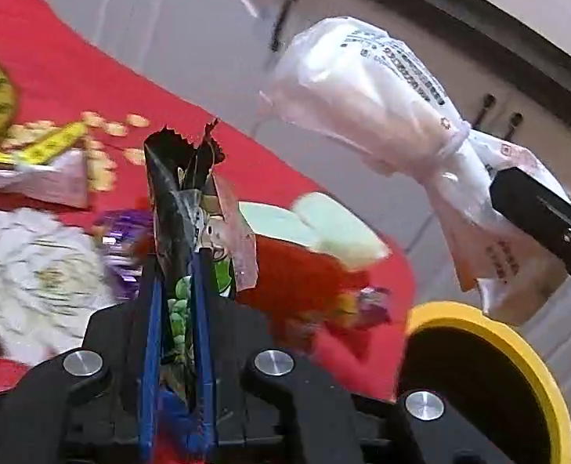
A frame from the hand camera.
Camera-to-surface at <164, 0> range?
Options: 151.7 inches | 36.6 inches | 18.0 inches | 74.5 inches
36.6 inches

Say the depth of the surface at <41, 418>.
Options: 1.8 inches | 2.5 inches | 5.0 inches | 3.5 inches
2.5 inches

What depth would a depth sensor at the camera report for the surface at <107, 222>?
Options: 20.3 inches | 36.2 inches | 64.7 inches | 11.4 inches
11.4 inches

What depth would a depth sensor at the camera report for the surface at <18, 136>?
Options: 12.6 inches | 22.1 inches
12.6 inches

Along the viewing direction, how far away is the surface at <112, 208>?
Options: 6.3 inches | 12.6 inches | 8.9 inches
12.6 inches

Is the surface at <229, 435> in front of the surface at <543, 135>, as seen from the camera?
Options: Yes | No
Yes

